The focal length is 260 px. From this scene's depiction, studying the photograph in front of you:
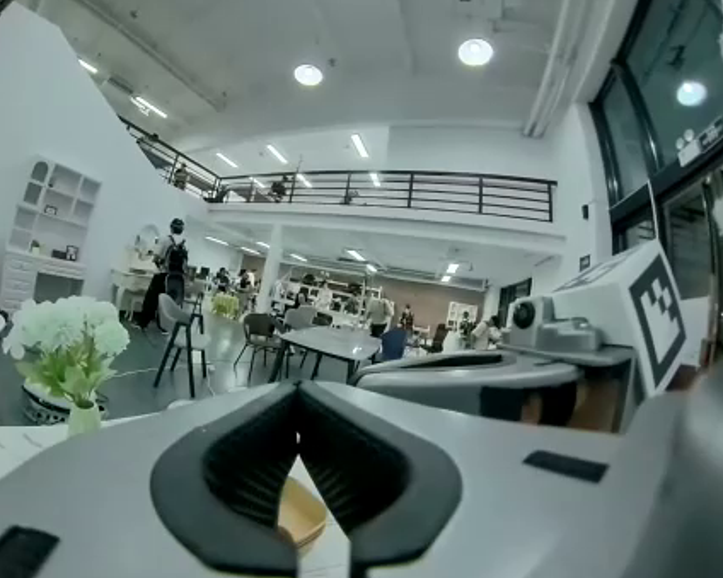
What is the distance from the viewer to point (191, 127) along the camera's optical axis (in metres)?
4.51

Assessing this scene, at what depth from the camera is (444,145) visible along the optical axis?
4.43 meters

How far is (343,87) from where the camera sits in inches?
166.26

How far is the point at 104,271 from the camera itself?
7.858 feet

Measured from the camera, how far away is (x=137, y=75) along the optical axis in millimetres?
2837

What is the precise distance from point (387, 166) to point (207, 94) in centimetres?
442.1

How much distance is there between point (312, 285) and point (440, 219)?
258.1 cm

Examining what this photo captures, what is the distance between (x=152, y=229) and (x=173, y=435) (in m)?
4.51

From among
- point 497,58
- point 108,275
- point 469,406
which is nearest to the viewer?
point 469,406

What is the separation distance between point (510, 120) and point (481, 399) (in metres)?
5.67

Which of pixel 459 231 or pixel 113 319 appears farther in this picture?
pixel 459 231

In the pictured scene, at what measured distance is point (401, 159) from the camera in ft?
15.13

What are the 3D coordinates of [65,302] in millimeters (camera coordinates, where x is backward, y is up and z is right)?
(-184, -30, -354)

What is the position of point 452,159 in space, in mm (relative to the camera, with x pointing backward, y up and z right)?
(-4412, 2294, 1757)

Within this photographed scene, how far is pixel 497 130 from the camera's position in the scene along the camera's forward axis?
4.22 m

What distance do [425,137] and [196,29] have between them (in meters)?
4.79

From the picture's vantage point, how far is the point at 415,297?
5597mm

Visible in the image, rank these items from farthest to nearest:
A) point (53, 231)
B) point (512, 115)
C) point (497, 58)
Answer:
1. point (512, 115)
2. point (497, 58)
3. point (53, 231)

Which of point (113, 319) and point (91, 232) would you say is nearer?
point (113, 319)

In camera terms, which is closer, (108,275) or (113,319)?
(113,319)

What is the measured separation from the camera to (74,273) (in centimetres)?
187.0

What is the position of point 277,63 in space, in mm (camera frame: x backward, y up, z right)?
(-3717, 4404, -1395)

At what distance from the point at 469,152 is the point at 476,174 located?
0.46 metres
